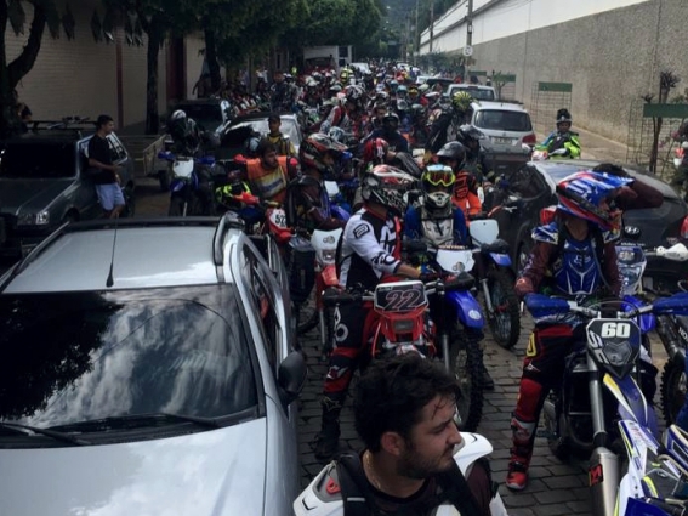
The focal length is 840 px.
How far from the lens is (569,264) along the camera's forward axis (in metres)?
5.17

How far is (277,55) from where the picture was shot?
66482 millimetres

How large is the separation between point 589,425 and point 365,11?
7671 centimetres

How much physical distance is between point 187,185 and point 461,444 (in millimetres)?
10168

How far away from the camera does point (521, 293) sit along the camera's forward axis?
5.00 m

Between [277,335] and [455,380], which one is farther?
[277,335]

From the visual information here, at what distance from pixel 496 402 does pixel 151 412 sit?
373cm

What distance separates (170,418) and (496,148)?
15.5 metres

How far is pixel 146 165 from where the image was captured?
16.8 meters

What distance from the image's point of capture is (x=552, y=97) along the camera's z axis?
1479 inches

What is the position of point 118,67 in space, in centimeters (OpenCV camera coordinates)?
(-734, -620, 2741)

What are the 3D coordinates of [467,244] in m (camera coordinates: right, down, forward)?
(1.05, -0.11, 7.13)

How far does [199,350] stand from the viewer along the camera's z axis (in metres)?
4.00

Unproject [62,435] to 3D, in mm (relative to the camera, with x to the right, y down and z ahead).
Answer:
(-1185, 746, 3547)

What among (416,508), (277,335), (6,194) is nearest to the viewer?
(416,508)

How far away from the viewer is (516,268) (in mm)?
9538

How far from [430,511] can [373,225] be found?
3617 mm

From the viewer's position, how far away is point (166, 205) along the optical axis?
651 inches

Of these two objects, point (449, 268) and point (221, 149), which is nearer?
point (449, 268)

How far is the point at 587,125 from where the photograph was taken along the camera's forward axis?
32.2 meters

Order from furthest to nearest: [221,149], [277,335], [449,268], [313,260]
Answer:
[221,149]
[313,260]
[449,268]
[277,335]

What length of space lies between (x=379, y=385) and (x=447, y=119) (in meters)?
12.1

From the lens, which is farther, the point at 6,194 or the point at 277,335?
the point at 6,194
